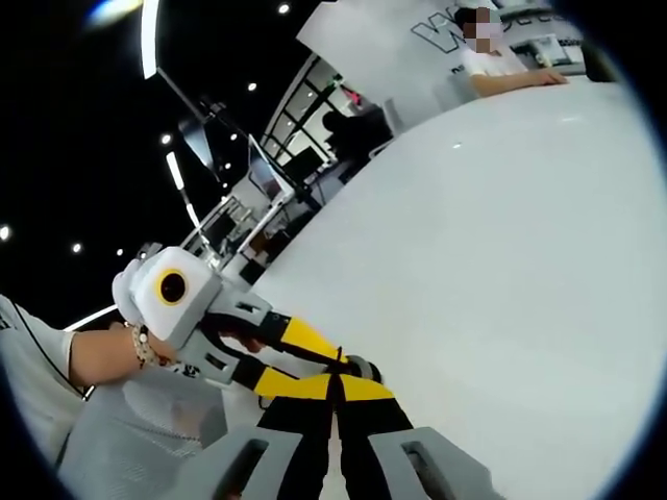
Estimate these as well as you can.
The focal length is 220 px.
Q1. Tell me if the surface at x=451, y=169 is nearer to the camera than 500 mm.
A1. Yes

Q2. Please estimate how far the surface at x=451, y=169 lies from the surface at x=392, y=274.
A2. Around 216 mm

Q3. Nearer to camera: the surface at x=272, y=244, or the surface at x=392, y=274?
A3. The surface at x=392, y=274

